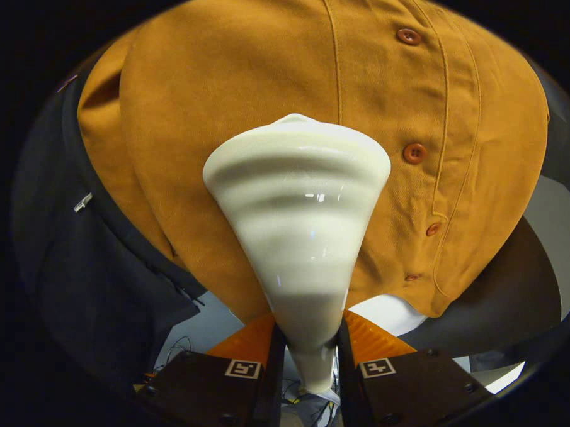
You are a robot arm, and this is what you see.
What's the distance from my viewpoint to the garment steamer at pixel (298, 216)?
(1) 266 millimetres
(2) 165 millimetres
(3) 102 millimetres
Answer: 3
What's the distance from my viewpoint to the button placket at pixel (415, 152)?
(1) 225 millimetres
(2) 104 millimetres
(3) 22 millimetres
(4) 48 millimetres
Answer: 2
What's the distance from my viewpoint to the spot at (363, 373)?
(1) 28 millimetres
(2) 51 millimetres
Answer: 2
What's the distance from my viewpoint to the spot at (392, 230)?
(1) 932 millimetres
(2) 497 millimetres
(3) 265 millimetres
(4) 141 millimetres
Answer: 4
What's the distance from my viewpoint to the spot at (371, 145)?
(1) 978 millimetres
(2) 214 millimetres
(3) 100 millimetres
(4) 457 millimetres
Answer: 3
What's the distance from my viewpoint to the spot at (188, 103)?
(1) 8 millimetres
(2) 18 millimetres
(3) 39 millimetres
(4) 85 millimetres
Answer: 4
